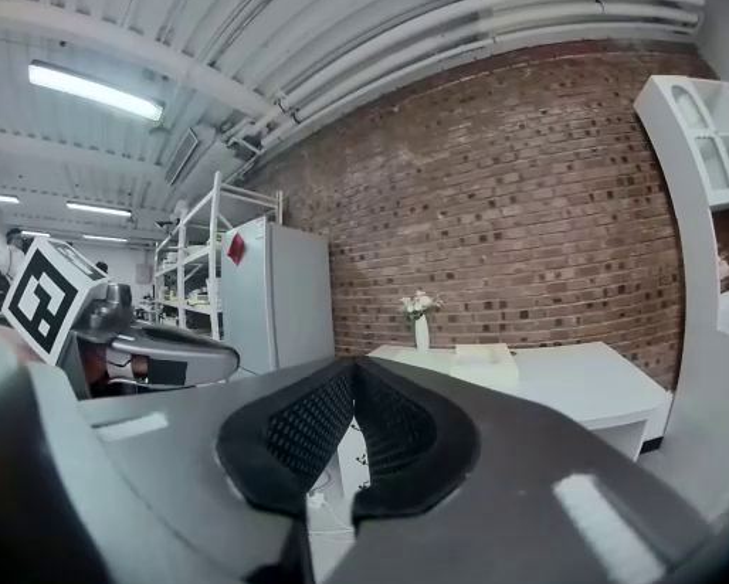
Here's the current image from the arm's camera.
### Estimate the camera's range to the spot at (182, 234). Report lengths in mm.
Approximately 1676 millimeters

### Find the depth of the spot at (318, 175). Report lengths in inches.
Approximately 60.2 inches

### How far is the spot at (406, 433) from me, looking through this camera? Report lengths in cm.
Approximately 7.2 centimeters

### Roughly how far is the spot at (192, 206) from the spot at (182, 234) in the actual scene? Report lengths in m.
Approximately 1.592 meters

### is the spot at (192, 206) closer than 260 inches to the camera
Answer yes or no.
Yes

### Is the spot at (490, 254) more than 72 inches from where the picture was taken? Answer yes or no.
No

